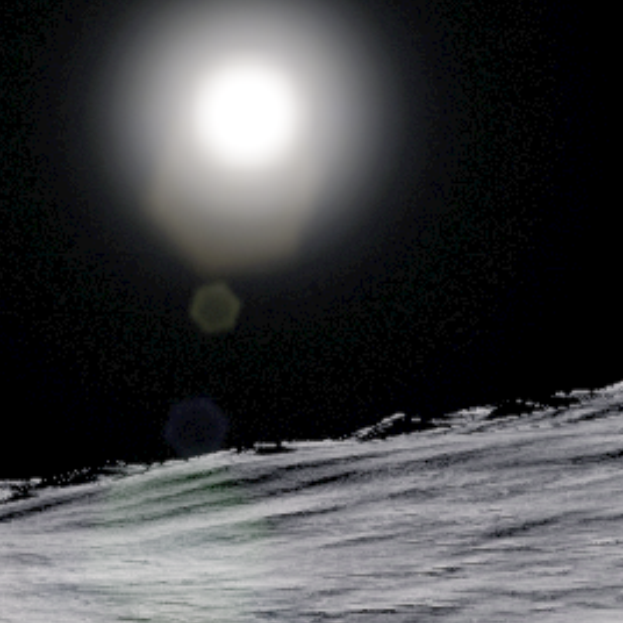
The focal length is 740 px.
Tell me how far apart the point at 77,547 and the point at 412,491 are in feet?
82.9

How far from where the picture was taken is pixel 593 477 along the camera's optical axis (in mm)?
48129

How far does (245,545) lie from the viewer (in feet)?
135

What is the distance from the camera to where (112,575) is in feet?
106

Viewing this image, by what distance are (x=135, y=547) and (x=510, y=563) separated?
27185 millimetres

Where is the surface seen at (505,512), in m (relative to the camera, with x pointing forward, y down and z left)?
(40.16, 10.93, -9.87)

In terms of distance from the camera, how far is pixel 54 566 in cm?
3804

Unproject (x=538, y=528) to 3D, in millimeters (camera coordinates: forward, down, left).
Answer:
(33882, 9902, -9708)

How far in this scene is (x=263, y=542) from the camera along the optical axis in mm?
41204

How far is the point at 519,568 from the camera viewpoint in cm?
2608

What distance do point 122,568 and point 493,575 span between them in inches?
730

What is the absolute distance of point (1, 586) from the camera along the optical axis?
95.7 feet

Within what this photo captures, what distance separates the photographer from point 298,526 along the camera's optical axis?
47270 millimetres

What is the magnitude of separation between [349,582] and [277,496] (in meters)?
44.6

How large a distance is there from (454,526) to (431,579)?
41.9ft

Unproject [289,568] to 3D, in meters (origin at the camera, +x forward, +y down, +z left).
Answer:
(31.00, 11.16, 1.08)

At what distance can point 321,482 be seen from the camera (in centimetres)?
7458
